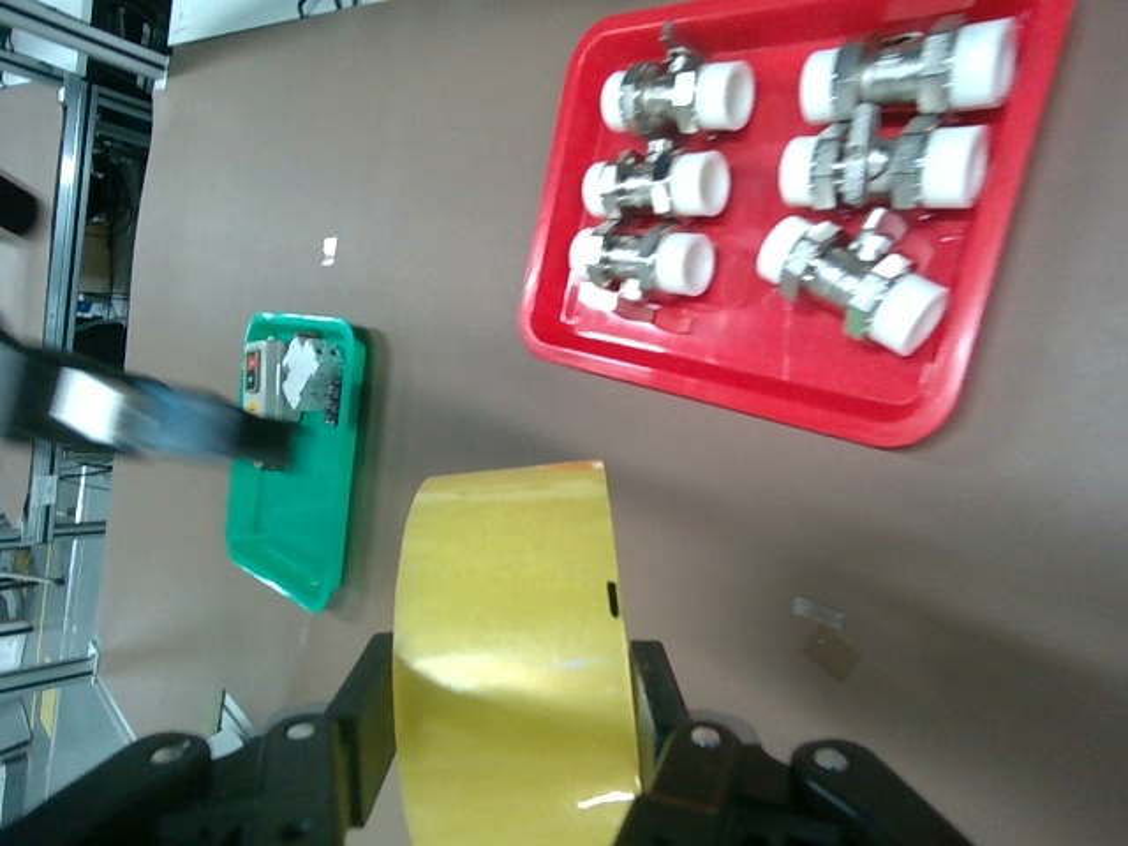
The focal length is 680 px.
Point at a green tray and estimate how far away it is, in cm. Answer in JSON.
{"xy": [288, 515], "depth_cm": 84.5}
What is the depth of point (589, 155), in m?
0.545
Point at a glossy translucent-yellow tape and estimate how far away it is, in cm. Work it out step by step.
Pixel: (515, 700)
Edge pixels: (393, 673), (627, 651)
Span in pixels = √((627 - 393)² + (673 - 651)²) = 235 px
True span ≈ 4.8 cm
Distance = focal length × true span / span in pixels = 680 × 4.8 / 235 = 13.9 cm
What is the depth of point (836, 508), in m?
0.422
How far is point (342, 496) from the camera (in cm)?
74.5
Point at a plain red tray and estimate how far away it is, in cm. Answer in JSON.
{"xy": [746, 351], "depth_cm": 46.2}
